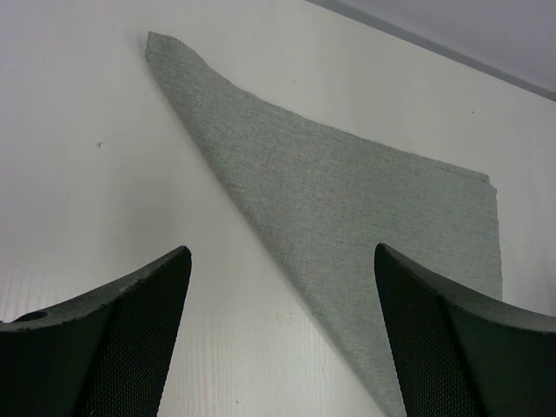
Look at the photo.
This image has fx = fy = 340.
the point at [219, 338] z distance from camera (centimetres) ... 27.5
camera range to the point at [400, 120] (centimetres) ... 42.3
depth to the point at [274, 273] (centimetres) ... 30.8
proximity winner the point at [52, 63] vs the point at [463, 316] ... point at [463, 316]
